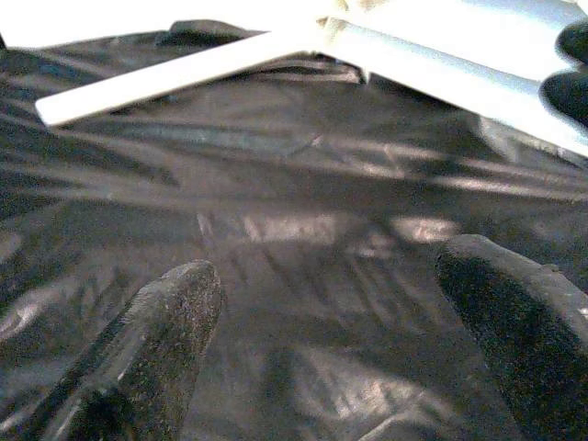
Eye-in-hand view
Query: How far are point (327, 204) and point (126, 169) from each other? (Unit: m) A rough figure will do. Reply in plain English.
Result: The distance of point (327, 204) from point (126, 169) is about 0.16 meters.
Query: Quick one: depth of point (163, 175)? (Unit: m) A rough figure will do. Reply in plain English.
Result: From where the picture was taken, point (163, 175) is about 0.29 meters away.
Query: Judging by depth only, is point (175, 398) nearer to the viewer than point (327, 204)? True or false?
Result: true
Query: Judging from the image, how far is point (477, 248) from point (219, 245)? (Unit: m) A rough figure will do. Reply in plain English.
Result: The distance of point (477, 248) from point (219, 245) is about 0.19 meters.
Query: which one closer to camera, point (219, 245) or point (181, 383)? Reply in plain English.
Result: Between point (219, 245) and point (181, 383), the one that comes first in depth is point (181, 383).
